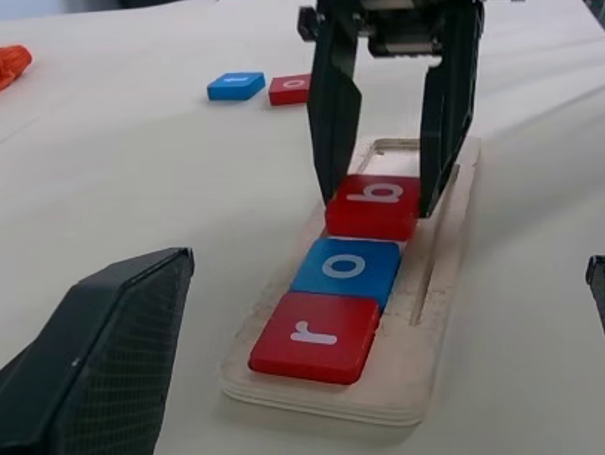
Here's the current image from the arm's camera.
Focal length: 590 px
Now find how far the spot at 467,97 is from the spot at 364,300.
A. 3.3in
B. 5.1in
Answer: A
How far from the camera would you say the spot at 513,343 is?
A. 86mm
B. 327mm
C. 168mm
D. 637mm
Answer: C
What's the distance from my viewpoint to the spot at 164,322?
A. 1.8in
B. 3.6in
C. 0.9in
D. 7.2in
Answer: B
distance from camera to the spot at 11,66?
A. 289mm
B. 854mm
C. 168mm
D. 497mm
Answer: D
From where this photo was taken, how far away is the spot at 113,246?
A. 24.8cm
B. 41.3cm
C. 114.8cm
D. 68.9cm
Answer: A
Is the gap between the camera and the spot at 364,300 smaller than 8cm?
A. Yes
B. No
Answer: B
